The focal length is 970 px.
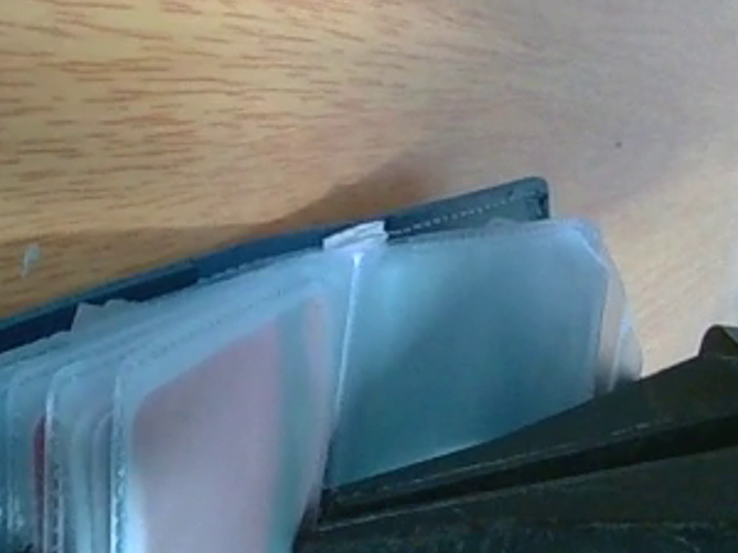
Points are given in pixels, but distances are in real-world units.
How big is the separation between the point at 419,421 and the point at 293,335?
0.138ft

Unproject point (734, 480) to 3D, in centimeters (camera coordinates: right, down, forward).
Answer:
(5.0, 2.8, 13.4)

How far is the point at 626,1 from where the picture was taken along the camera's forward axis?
0.949 ft

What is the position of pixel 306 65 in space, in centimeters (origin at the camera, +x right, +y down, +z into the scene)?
(-0.9, -3.2, 14.3)

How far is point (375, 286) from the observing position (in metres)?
0.154

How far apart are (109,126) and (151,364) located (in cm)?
2.9

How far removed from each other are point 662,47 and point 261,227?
0.797ft

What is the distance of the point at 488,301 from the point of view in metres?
0.170

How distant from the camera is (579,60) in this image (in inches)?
10.15

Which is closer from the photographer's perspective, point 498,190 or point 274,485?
point 274,485

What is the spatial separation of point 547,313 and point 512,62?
0.068 metres

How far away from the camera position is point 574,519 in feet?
0.435

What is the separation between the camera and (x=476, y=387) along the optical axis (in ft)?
0.561

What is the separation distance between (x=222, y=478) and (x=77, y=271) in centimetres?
3.1

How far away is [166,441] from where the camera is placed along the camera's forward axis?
0.340 ft

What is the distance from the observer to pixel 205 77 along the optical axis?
12.3 cm

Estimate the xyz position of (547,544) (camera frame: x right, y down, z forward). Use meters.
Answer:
(0.024, 0.037, 0.133)

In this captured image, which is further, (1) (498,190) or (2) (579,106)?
(2) (579,106)

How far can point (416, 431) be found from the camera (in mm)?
166

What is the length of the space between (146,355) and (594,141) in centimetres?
20.7

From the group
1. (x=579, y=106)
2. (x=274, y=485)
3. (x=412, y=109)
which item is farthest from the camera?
(x=579, y=106)

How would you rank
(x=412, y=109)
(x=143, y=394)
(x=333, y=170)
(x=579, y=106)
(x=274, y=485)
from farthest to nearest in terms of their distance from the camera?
(x=579, y=106) > (x=412, y=109) > (x=333, y=170) > (x=274, y=485) > (x=143, y=394)

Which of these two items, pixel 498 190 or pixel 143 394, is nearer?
pixel 143 394
